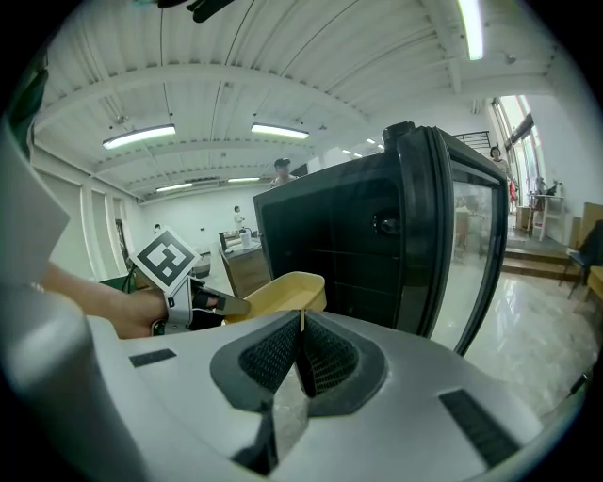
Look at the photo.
[request] Could you tell me how far apart the point at (209, 245) and the container near (282, 290) really are? Tell me briefly.
[reply] It's about 5.87 m.
[request] How far off is the point at (216, 307) from the point at (375, 121)? Tell me briefly.
[reply] 3.83 m or so.
[request] depth check: the point at (216, 307) vs the point at (375, 121), which is farther
Tell me briefly.
[reply] The point at (375, 121) is more distant.
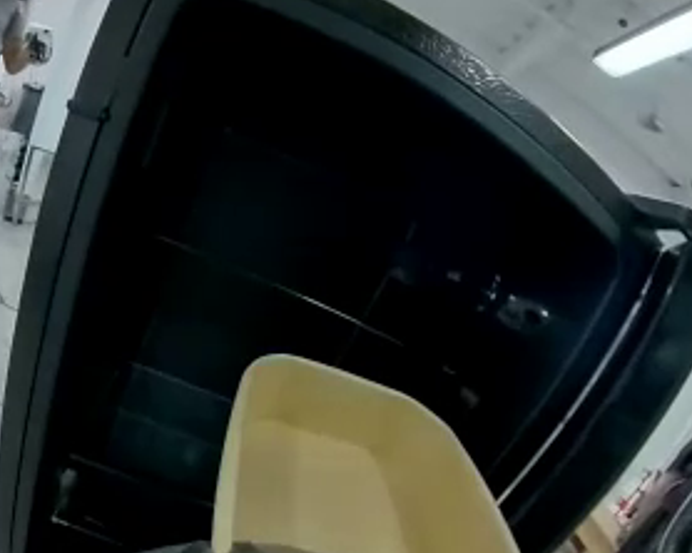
[request] Could you tell me how far apart the container near (367, 491) and the point at (33, 322) really are? Tell me briefly.
[reply] It's about 0.21 m.
[request] How far off is the point at (394, 469) from the point at (13, 404)? Tell me briefly.
[reply] 0.24 m or so.
[request] depth check: the container near (367, 491) vs the point at (297, 539), which is farther
Tell me briefly.
[reply] The container near (367, 491) is more distant.
